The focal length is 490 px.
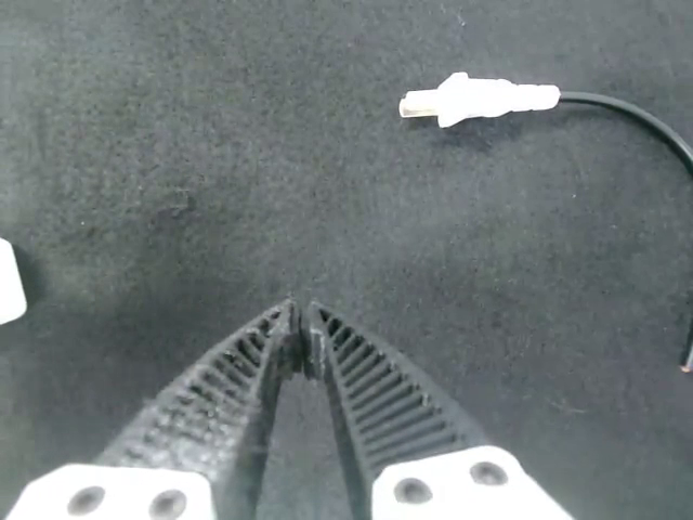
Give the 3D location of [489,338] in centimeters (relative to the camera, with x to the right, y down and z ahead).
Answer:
(4.9, 2.8, 16.1)

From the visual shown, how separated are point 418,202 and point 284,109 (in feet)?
0.197

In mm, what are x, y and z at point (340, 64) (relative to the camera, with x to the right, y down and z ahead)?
(0, -70, 183)

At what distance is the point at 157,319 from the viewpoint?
17.0 centimetres

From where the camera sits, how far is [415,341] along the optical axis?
162 mm

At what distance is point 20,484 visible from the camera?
6.40 inches

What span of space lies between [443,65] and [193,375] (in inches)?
5.48

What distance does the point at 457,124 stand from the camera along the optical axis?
0.576 feet

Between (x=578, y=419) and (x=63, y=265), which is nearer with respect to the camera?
(x=578, y=419)

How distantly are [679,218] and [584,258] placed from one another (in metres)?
0.035

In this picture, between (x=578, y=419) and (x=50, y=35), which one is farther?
(x=50, y=35)

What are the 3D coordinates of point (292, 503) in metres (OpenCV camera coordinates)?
(-0.015, 0.078, 0.155)

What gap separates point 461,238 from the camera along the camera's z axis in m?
0.168

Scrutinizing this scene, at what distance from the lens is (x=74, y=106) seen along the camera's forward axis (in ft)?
0.614

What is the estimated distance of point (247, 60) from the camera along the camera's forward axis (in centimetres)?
18.6

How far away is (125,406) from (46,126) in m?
0.109

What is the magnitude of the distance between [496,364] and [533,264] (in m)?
0.035

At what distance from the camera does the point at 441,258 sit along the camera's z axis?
167mm

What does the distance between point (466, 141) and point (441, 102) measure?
0.018 m

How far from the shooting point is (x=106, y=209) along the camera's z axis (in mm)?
179

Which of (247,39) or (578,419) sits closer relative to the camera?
(578,419)
